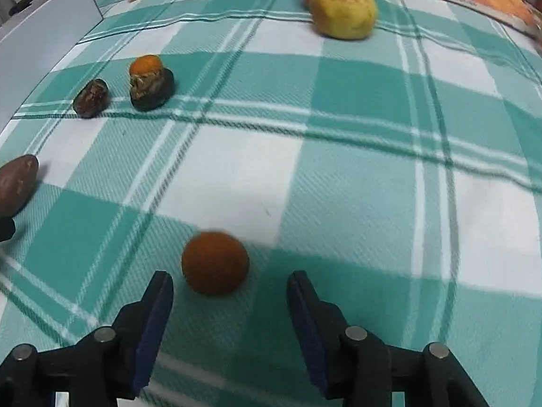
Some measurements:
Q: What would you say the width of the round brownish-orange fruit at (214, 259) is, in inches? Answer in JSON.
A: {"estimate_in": 1.3}
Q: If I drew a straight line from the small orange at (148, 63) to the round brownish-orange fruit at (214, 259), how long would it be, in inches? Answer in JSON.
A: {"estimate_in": 7.9}
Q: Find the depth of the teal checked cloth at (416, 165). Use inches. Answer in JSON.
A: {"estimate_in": 5.9}
